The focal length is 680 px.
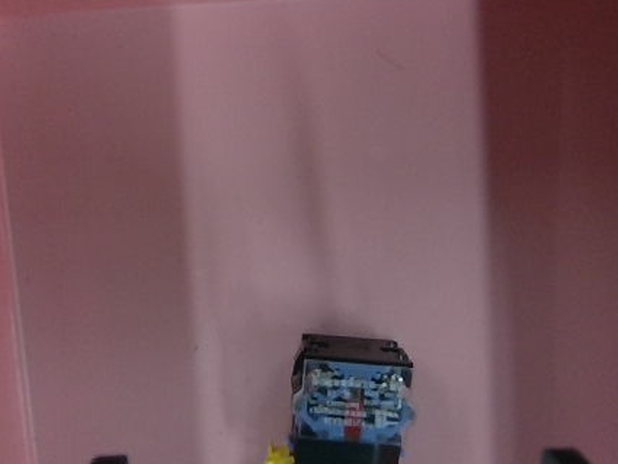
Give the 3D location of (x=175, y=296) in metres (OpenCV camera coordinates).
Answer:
(-0.045, 0.021, 0.224)

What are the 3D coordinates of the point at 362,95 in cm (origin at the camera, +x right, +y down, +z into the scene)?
(1.7, -4.4, 21.7)

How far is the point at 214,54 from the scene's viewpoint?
0.702ft

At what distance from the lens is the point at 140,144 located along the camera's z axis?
8.53 inches

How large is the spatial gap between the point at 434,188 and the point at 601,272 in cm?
6.2

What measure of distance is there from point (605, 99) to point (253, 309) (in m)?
0.13

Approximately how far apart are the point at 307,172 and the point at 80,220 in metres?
0.08

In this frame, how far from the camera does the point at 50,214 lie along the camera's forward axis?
0.22 metres

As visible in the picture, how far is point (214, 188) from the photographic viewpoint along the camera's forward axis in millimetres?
219

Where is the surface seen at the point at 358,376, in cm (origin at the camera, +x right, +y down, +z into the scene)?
(1.4, 4.2, 20.1)

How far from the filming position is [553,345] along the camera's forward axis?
0.755 ft

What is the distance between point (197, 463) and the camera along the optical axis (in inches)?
9.11

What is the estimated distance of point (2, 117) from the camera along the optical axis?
0.701ft

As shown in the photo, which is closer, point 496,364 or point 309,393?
point 309,393

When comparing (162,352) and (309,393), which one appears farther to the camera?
(162,352)

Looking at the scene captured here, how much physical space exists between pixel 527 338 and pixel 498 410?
0.088ft

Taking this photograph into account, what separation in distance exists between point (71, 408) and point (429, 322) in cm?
12.4

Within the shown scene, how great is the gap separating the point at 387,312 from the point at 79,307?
0.10 m

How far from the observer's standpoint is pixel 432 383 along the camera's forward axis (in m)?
0.23

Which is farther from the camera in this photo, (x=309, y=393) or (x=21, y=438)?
(x=21, y=438)

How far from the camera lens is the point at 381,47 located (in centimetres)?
21.6
